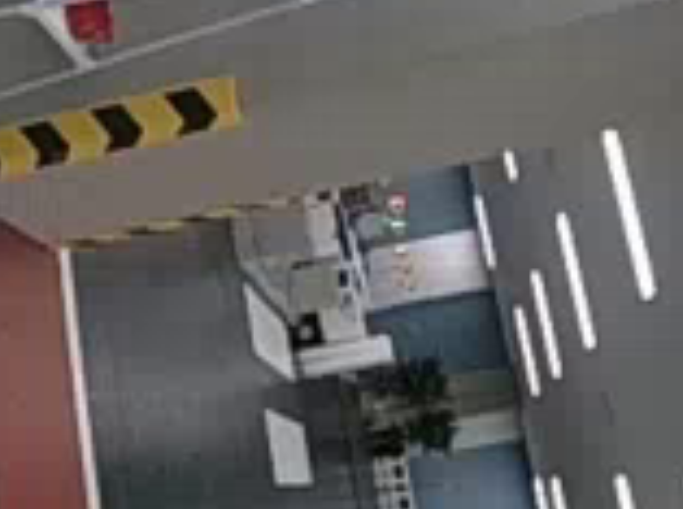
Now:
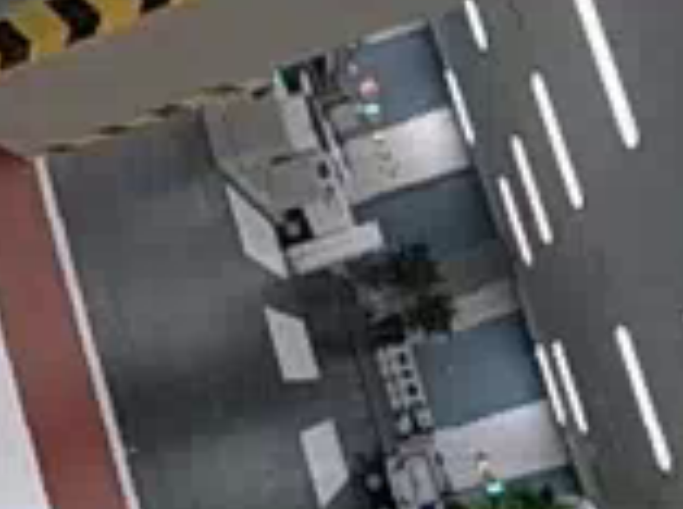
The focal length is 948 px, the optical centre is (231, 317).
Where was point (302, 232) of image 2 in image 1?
[314, 336]
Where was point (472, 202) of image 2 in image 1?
[486, 325]
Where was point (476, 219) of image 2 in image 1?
[489, 343]
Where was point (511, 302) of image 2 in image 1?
[514, 429]
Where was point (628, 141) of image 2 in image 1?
[644, 293]
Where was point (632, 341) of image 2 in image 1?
[631, 491]
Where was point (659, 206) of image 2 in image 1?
[669, 361]
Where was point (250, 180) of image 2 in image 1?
[269, 280]
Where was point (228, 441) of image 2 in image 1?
out of view
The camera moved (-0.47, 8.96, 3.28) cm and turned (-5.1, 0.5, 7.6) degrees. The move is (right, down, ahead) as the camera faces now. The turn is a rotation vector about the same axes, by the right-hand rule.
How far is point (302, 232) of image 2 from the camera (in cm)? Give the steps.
In image 1: (314, 336)
Lens distortion: small
With the camera's turn undone = (314, 336) rotated by (5.1, -0.5, -7.6) degrees = (302, 241)
Disparity in y = 241 - 232 = 9 px, too small to triangulate
Depth ≈ 955.0 cm
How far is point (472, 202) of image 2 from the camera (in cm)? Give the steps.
In image 1: (486, 325)
Lens distortion: small
With the camera's turn undone = (486, 325) rotated by (5.1, -0.5, -7.6) degrees = (472, 207)
Disparity in y = 207 - 202 = 5 px, too small to triangulate
Depth ≈ 1190.6 cm
